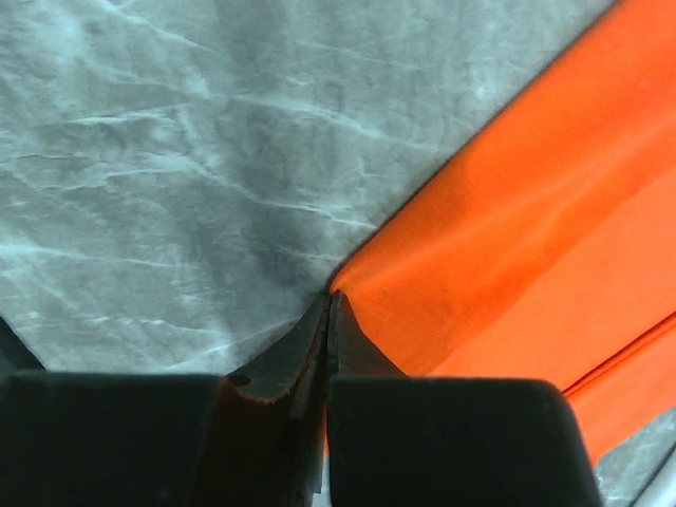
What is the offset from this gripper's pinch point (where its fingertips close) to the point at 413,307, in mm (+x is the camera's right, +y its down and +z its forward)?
(31, 3, 7)

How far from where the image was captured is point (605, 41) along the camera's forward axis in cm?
11.5

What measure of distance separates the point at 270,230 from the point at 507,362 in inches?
5.38

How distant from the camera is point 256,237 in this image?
128 mm

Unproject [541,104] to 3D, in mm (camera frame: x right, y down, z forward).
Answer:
(58, -43, 122)

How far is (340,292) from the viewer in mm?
144

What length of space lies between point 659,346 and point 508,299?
129 millimetres

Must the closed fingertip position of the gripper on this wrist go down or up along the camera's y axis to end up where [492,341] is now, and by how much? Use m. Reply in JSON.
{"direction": "down", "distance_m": 0.021}

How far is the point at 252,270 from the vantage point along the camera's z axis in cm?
13.5

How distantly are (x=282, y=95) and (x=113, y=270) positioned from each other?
0.072 m

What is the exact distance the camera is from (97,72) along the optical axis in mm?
92

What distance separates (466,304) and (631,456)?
0.978ft

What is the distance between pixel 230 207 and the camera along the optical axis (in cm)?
12.0

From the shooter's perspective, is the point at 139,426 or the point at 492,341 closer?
the point at 139,426

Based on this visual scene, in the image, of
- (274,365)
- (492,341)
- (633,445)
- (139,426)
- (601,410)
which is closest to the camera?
(139,426)

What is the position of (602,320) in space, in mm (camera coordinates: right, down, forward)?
(123, 33, 198)

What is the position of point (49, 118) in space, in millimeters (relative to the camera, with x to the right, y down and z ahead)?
(-69, -31, 95)

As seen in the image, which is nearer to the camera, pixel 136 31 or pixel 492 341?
pixel 136 31

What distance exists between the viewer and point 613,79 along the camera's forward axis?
0.395 feet

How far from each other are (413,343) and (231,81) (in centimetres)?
11.6

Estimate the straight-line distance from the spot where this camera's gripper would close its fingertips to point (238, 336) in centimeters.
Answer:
3.6

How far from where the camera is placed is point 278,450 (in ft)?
0.185

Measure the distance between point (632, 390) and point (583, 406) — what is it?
0.035 metres

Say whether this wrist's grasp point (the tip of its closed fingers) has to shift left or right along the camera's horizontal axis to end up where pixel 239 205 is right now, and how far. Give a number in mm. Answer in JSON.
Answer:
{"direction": "left", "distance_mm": 26}

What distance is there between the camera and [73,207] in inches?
4.27

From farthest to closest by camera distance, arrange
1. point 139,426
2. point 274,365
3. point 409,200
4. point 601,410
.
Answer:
point 601,410, point 409,200, point 274,365, point 139,426

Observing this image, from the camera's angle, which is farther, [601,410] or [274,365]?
[601,410]
